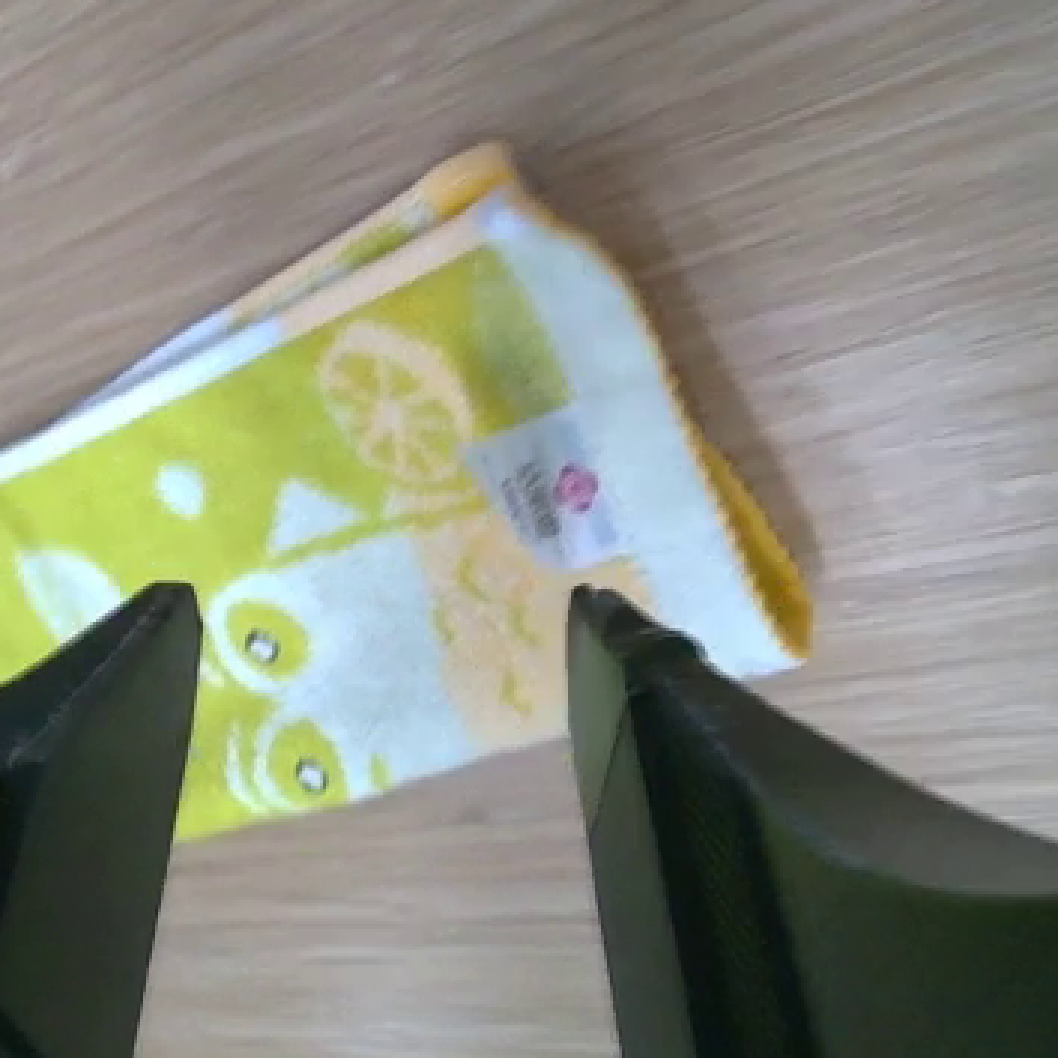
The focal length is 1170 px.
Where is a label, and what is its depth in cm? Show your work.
Location: (536, 473)
Opposite edges: (518, 429), (573, 568)
Apparent size = √((573 − 518)² + (568 − 429)²) = 149 px
Actual size ≈ 3.0 cm
Depth = focal length × actual size ÷ apparent size = 1170 × 3.0 ÷ 149 = 23.6 cm
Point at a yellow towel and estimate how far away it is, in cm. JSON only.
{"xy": [425, 434], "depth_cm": 24.7}
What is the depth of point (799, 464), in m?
0.23
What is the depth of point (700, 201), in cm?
21.4
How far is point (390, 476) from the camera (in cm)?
25.6
